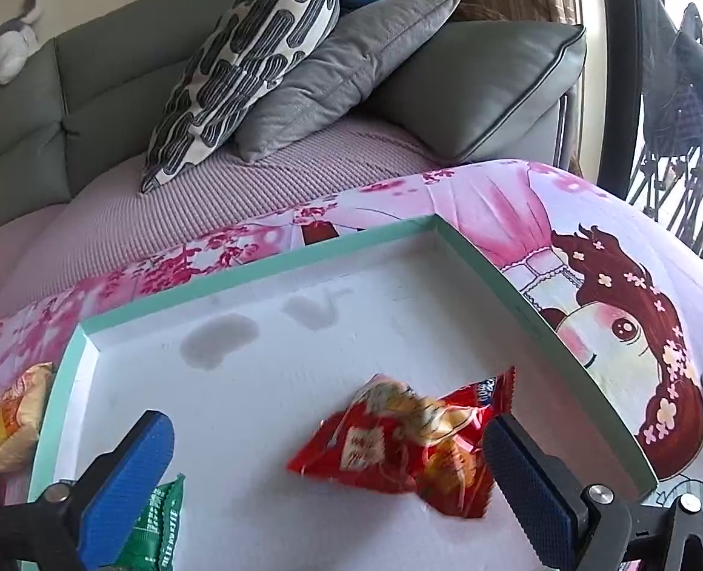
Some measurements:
**Need to know the nearer one: the teal-rimmed white tray at pixel (257, 271) or the green packet at pixel (152, 531). Return JSON.**
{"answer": "green packet"}

**Is the red snack bag at pixel (409, 452) or is point (573, 35) the farther one from the camera? Return JSON.**
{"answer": "point (573, 35)"}

**Where along the depth axis is point (635, 319), counting from the camera in cm? Return JSON.**
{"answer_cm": 19.1}

**which one is more distant point (433, 425) or point (534, 62)
Return JSON.**
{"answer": "point (534, 62)"}

**In three-dimensional space, how far apart are the green packet at pixel (152, 531) and the red snack bag at pixel (409, 452) in cm? Return JSON.**
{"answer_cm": 11.4}

**Kindly provide the distance between the teal-rimmed white tray at pixel (257, 271) and point (573, 35). Measure in cm. Return JSON.**
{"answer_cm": 51.6}

**what is distance between point (515, 448) and point (534, 62)
Measure in cm. Return JSON.**
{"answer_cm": 47.9}

